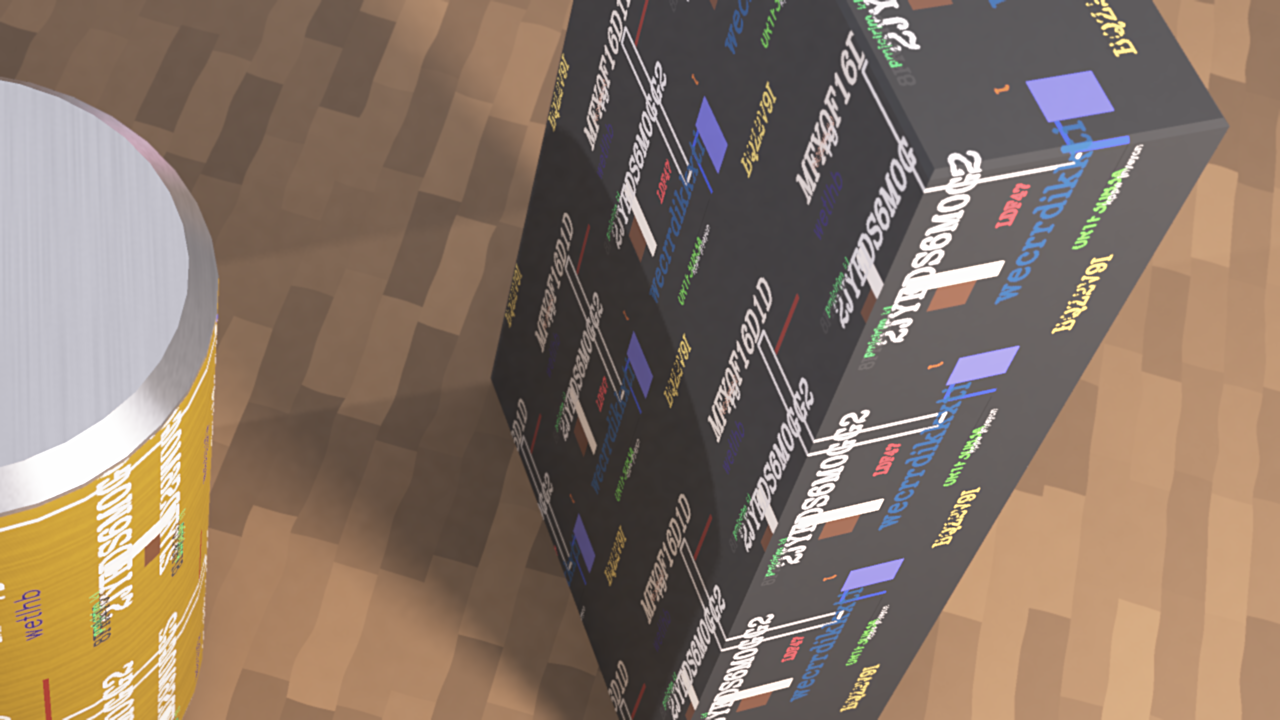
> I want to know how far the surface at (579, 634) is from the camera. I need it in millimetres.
409 mm.
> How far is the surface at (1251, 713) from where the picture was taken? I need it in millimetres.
424 mm.
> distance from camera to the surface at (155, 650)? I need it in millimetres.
344 mm.
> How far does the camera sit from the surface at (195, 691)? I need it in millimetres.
389 mm.
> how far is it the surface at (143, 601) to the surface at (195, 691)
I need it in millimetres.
66 mm.
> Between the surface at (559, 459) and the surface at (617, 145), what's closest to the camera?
The surface at (617, 145).
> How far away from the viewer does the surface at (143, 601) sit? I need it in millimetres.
328 mm.
